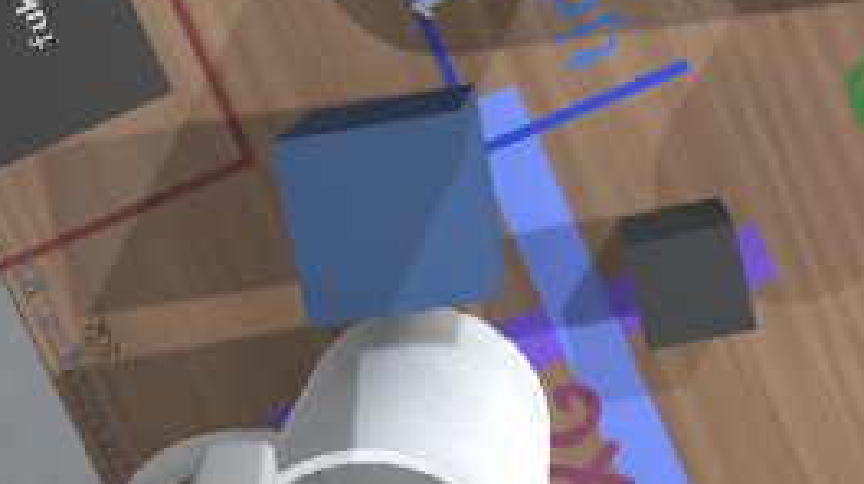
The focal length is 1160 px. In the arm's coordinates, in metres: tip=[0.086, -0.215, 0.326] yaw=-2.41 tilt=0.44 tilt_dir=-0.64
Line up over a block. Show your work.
Block: at (391, 207)
Going straight down, the gripper lands at: (587, 109)
Gap right in the image ≈ -0.051 m
Gap up in the image ≈ -0.017 m
Image right, in the arm's axes = (cos(yaw), sin(yaw)) = (cos(-2.41), sin(-2.41)) = (-0.744, -0.668)
Image up, in the arm's axes = (-sin(yaw), cos(yaw)) = (0.668, -0.744)
Move = gap right × image right + gap up × image up = -0.051 × (-0.744, -0.668) + (-0.017) × (0.668, -0.744) = (0.027, 0.047) m
New position = tip + move = (0.086, -0.215) + (0.027, 0.047) = (0.113, -0.168) m
Length of the move = √(0.027² + 0.047²) = 0.054 m
Lined up already (within 0.02 m)? 0.054 ≥ 0.02, so no
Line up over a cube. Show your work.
Cube: at (685, 273)
Going straight down, the gripper lands at: (587, 109)
Gap right in the image ≈ 0.026 m
Gap up in the image ≈ -0.040 m
Image right, in the arm's axes = (cos(yaw), sin(yaw)) = (cos(-2.41), sin(-2.41)) = (-0.744, -0.668)
Image up, in the arm's axes = (-sin(yaw), cos(yaw)) = (0.668, -0.744)
Move = gap right × image right + gap up × image up = 0.026 × (-0.744, -0.668) + (-0.040) × (0.668, -0.744) = (-0.046, 0.012) m
New position = tip + move = (0.086, -0.215) + (-0.046, 0.012) = (0.040, -0.203) m
Length of the move = √((-0.046)² + 0.012²) = 0.048 m
Lined up already (within 0.02 m)? 0.048 ≥ 0.02, so no
